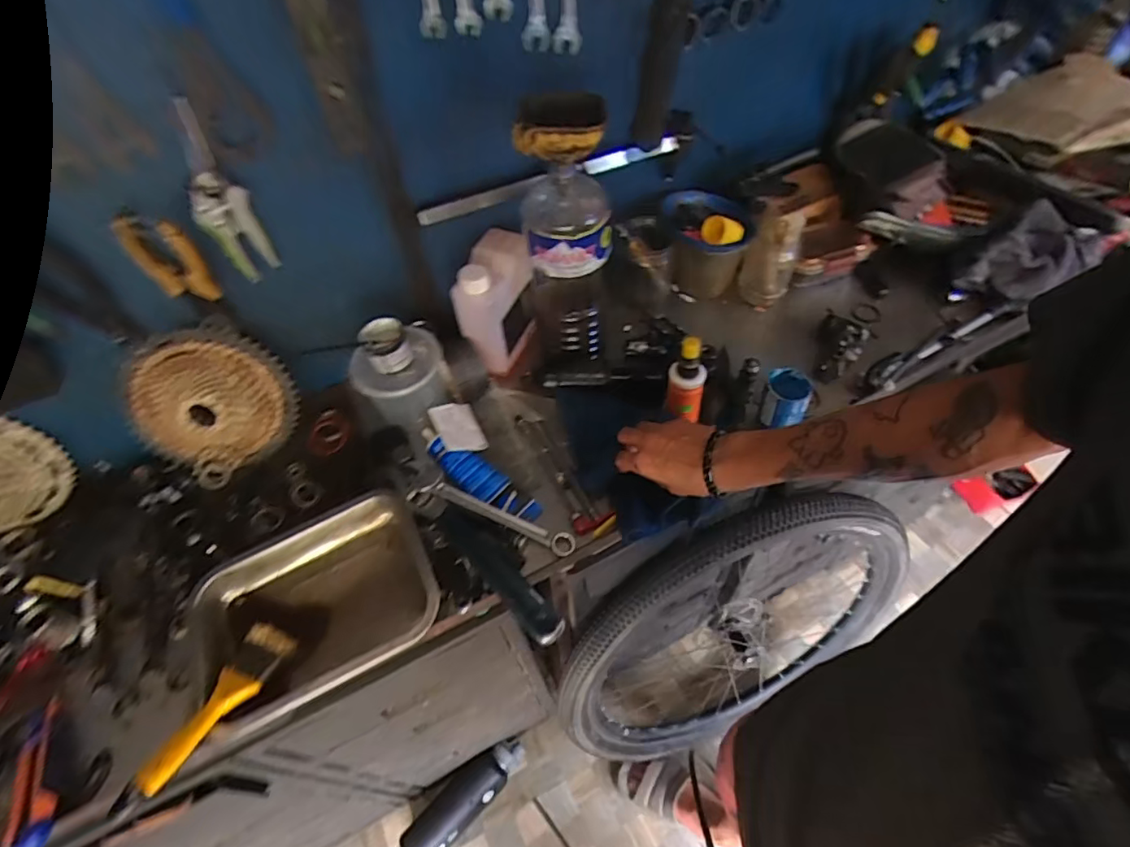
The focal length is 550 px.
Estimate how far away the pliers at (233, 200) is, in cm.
55.3
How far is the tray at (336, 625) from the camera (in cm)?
58.9
